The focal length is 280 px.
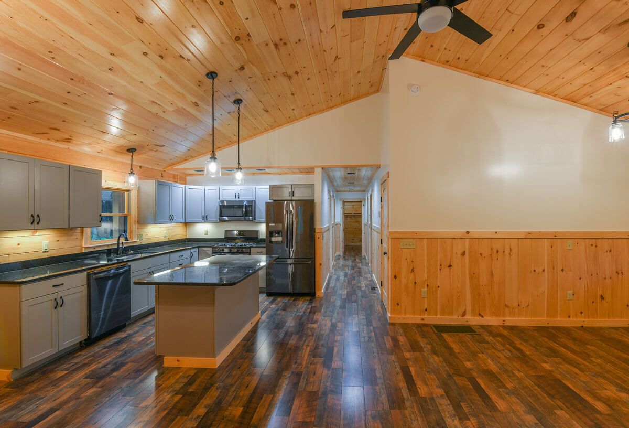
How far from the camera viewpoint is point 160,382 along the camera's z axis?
2412 mm

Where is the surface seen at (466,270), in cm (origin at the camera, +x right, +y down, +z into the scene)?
(203, 76, 371)

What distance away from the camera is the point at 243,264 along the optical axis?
309 cm

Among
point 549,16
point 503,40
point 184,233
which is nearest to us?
point 549,16

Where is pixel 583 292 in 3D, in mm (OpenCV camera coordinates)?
(3494, 1019, 3613)

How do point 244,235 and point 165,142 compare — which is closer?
point 165,142

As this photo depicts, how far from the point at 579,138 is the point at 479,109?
1.32 meters

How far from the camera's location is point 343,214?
11.5 metres

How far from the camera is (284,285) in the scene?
507 centimetres

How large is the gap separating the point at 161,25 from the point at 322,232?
3.80 metres

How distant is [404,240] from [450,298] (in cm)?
99

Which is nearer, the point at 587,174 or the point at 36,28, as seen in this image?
the point at 36,28

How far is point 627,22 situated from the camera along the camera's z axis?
2350mm

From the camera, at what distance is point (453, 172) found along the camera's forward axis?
3.72 metres

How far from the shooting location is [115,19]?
2006 mm

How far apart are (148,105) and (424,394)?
3923 mm

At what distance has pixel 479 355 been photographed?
9.38 ft

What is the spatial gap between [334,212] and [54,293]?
6.87m

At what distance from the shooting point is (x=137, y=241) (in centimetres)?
464

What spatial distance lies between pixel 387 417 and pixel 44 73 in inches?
150

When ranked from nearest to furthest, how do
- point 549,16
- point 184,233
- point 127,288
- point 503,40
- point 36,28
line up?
1. point 36,28
2. point 549,16
3. point 503,40
4. point 127,288
5. point 184,233

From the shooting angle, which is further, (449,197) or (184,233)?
(184,233)

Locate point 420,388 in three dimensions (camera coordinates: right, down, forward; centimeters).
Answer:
(89, 146, 232)
